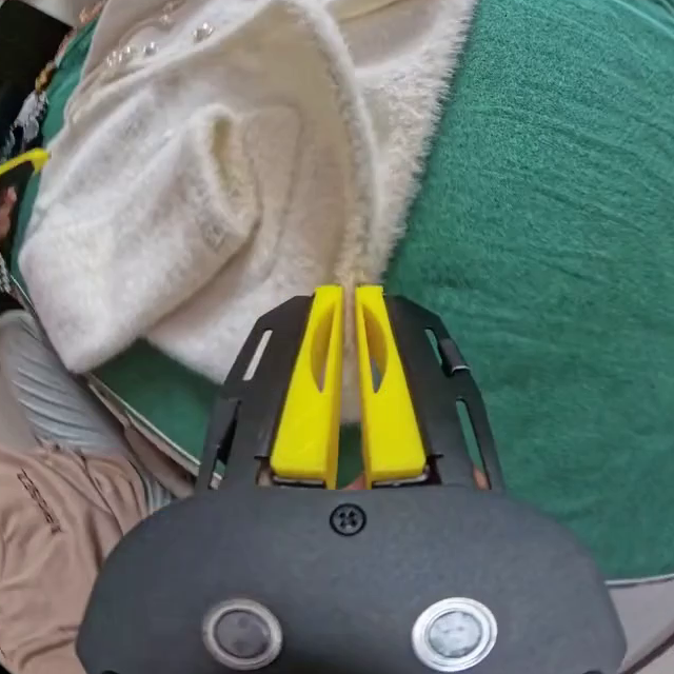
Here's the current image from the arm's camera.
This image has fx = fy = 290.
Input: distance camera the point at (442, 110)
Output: 17.3 centimetres
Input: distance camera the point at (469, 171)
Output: 17.8 centimetres
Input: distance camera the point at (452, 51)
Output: 15.1 centimetres
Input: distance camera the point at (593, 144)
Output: 14.2 centimetres
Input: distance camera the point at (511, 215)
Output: 17.5 centimetres
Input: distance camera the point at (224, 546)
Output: 4.7 centimetres
